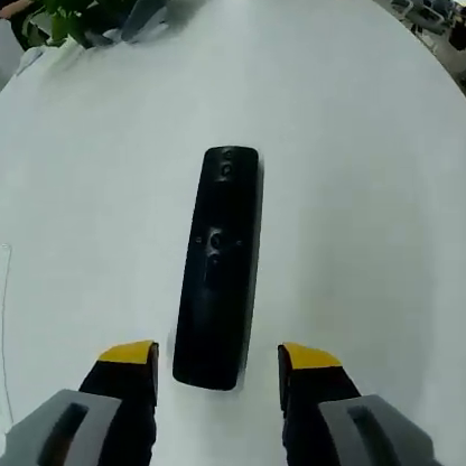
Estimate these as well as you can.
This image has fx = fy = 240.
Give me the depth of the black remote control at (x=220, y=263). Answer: About 131 mm.
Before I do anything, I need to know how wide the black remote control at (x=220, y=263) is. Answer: Just about 41 mm.
